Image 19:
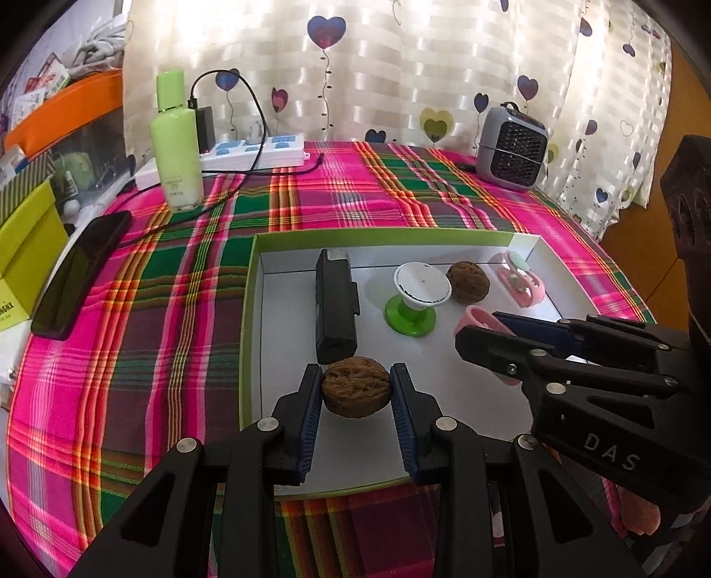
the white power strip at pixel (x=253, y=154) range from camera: 29.4 centimetres
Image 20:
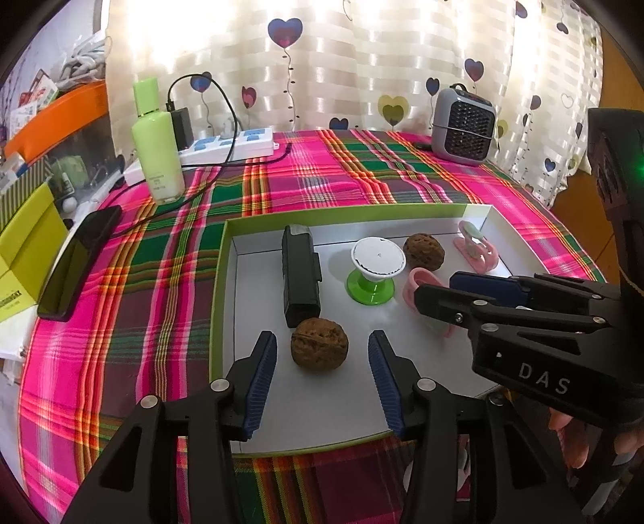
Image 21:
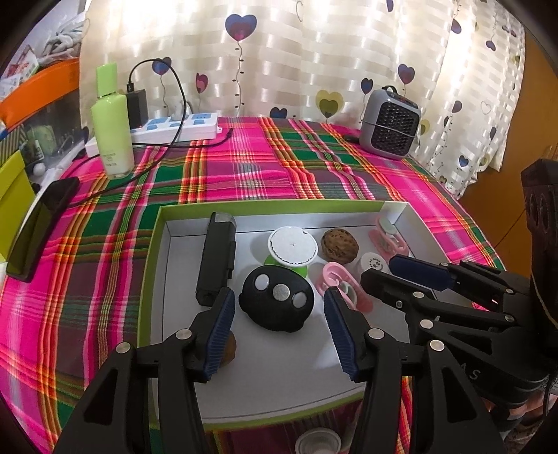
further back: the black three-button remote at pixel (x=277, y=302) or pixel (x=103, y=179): Pixel (x=103, y=179)
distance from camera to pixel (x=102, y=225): 16.5 centimetres
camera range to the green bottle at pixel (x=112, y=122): 16.6 centimetres
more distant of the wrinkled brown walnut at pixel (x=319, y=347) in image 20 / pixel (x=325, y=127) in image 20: Pixel (x=325, y=127) in image 20
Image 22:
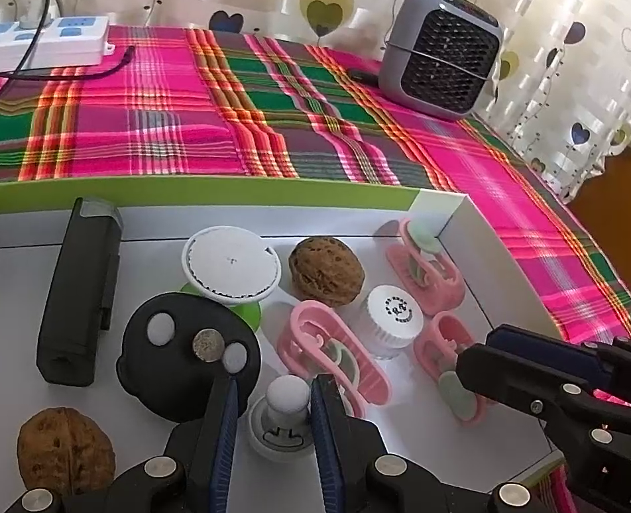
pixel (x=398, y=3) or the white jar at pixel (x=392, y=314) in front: The white jar at pixel (x=392, y=314)
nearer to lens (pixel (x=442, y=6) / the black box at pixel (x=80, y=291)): The black box at pixel (x=80, y=291)
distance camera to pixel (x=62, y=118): 20.8 centimetres
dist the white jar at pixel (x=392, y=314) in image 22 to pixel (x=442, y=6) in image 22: 31.6 centimetres
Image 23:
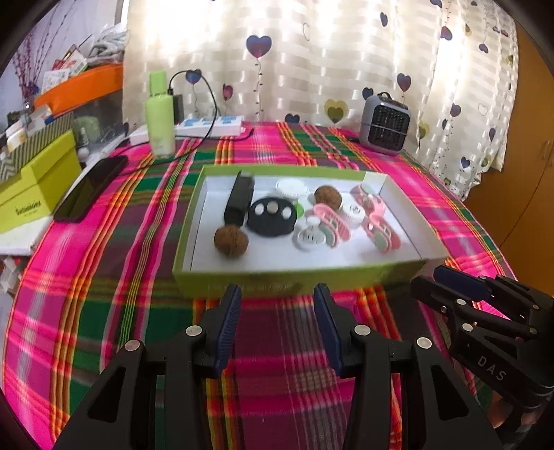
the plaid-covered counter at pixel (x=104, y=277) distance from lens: 14.7 centimetres
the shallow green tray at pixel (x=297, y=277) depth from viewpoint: 14.0 centimetres
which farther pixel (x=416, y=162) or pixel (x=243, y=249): Pixel (x=416, y=162)
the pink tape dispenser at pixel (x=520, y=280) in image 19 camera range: 18.7 centimetres
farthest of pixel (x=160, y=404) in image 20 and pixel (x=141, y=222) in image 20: Pixel (x=141, y=222) in image 20
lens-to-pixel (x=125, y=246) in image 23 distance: 17.5 centimetres
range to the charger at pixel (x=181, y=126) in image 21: 28.1 centimetres
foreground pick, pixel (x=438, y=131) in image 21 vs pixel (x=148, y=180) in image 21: Pixel (x=148, y=180) in image 21
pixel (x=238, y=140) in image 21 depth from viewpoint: 31.8 centimetres
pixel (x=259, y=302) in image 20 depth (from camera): 15.9 centimetres
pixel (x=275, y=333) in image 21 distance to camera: 13.2 centimetres
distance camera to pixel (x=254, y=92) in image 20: 36.7 centimetres
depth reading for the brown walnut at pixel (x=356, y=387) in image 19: 10.6 centimetres
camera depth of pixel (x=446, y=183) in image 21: 69.5 centimetres
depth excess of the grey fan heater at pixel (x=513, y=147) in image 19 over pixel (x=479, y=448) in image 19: 24.9 centimetres
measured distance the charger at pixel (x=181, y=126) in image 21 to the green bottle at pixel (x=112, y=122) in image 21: 12.9 centimetres
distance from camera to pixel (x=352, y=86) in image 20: 39.3 centimetres
